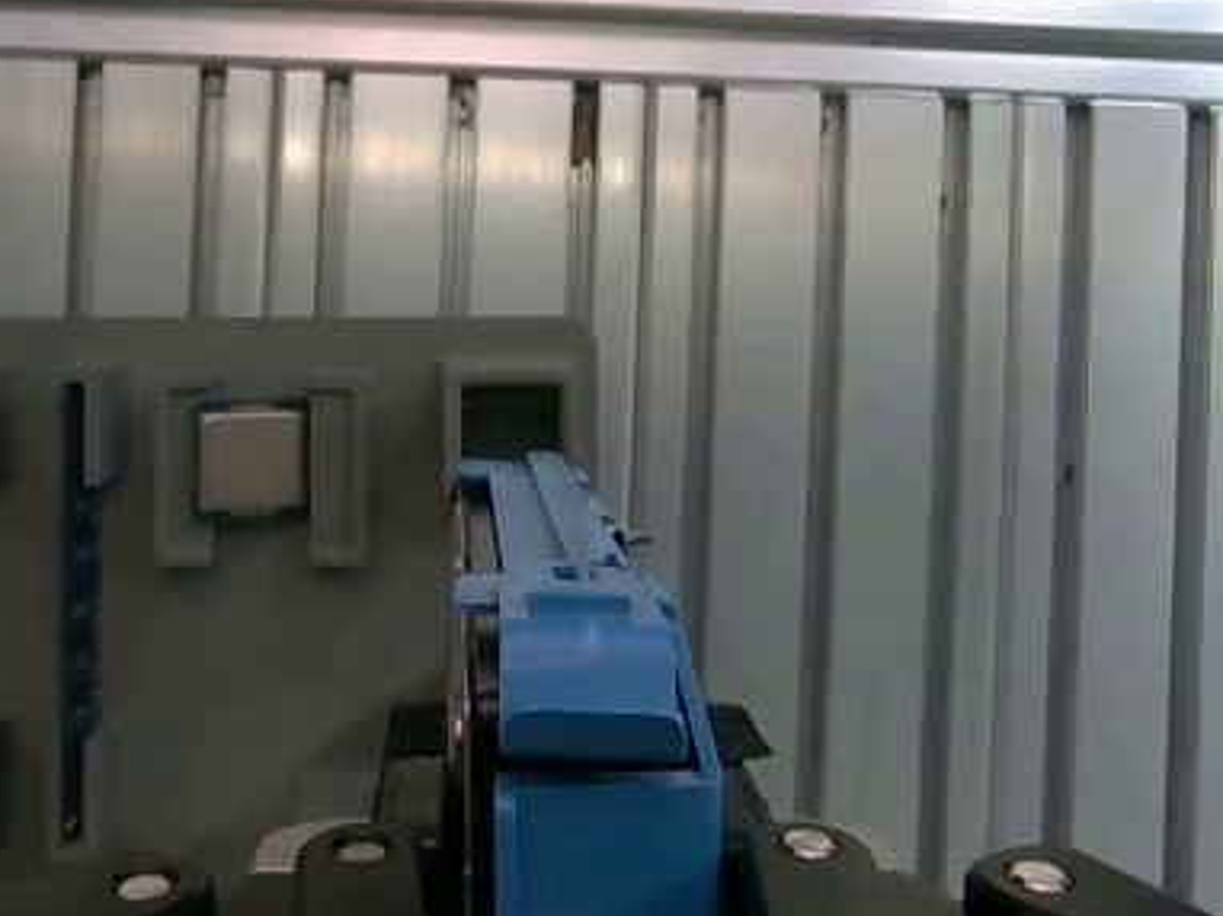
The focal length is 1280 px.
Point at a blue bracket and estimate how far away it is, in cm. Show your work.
Location: (609, 770)
Opposite edges: (499, 753), (710, 732)
Size in the image = √((710 − 499)² + (753 − 732)²) = 212 px
Real size ≈ 2.1 cm
Distance = focal length × real size ÷ size in the image = 1280 × 2.1 ÷ 212 = 12.7 cm
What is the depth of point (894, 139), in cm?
40.9
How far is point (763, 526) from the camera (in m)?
0.406
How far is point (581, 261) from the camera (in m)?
0.411
